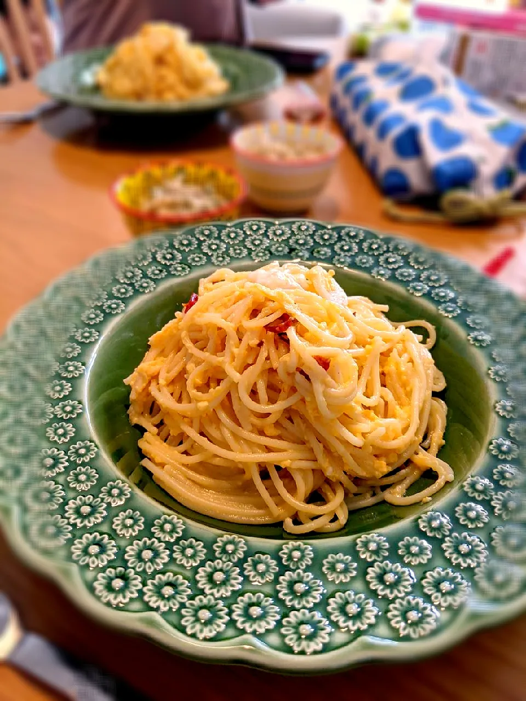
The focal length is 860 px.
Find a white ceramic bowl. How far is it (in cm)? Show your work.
Pixel: (285, 173)
Opposite edges: (236, 160), (332, 167)
Apparent size = sqrt((332 - 236)^2 + (167 - 160)^2) = 96 px
Actual size: about 7.2 cm
Depth = focal length * actual size / apparent size = 860 * 7.2 / 96 = 64.5 cm
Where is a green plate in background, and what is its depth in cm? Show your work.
Pixel: (88, 95)
Opposite edges: (38, 85), (282, 80)
Apparent size = sqrt((282 - 38)^2 + (85 - 80)^2) = 244 px
Actual size: about 23.3 cm
Depth = focal length * actual size / apparent size = 860 * 23.3 / 244 = 82.1 cm
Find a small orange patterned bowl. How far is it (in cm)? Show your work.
Pixel: (190, 174)
Opposite edges: (112, 200), (245, 187)
Apparent size = sqrt((245 - 112)^2 + (200 - 187)^2) = 134 px
Actual size: about 9.8 cm
Depth = focal length * actual size / apparent size = 860 * 9.8 / 134 = 62.9 cm
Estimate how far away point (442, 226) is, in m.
0.674
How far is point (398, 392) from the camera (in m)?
0.463
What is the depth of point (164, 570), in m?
0.383
